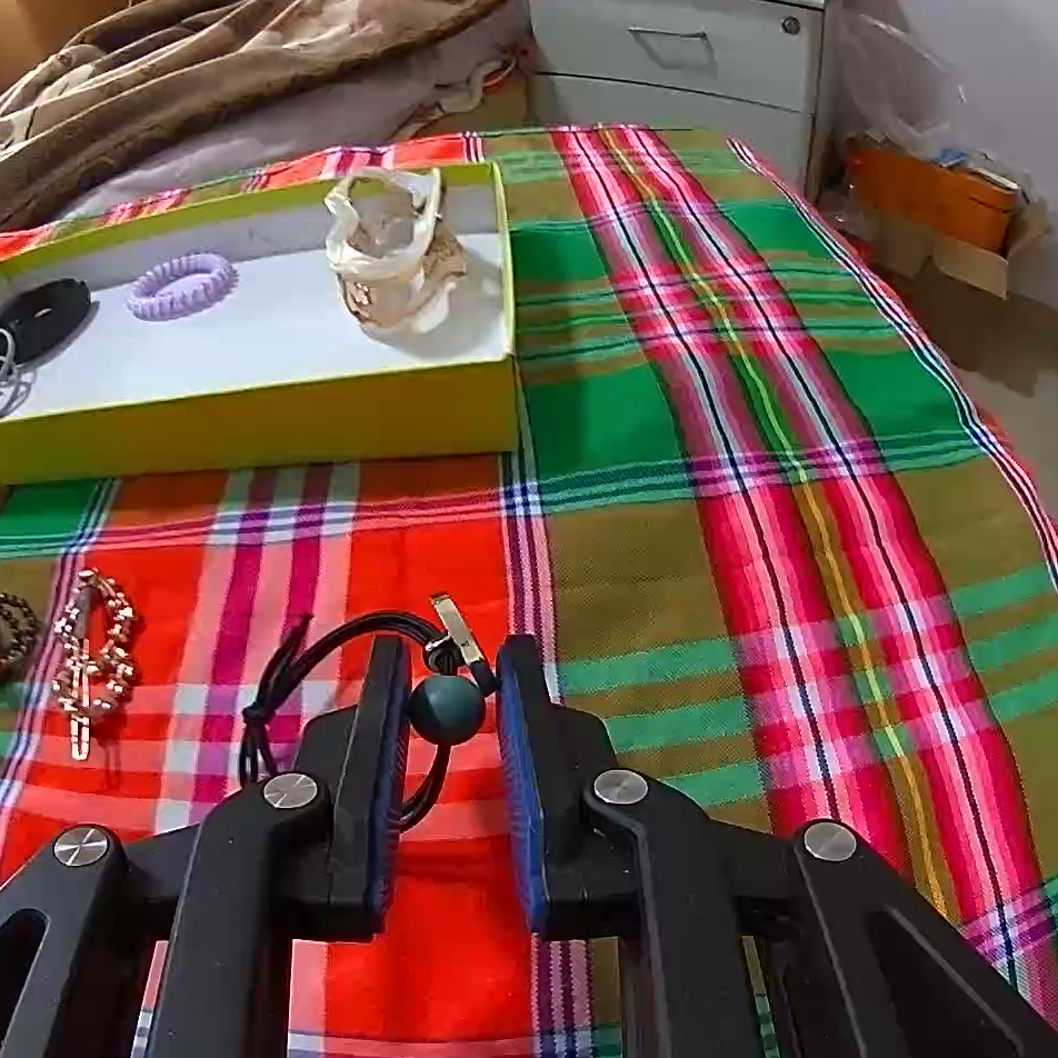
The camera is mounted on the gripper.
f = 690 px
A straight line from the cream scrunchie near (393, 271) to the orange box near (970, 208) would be 1034 millimetres long.
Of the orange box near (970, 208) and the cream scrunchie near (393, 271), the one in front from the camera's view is the cream scrunchie.
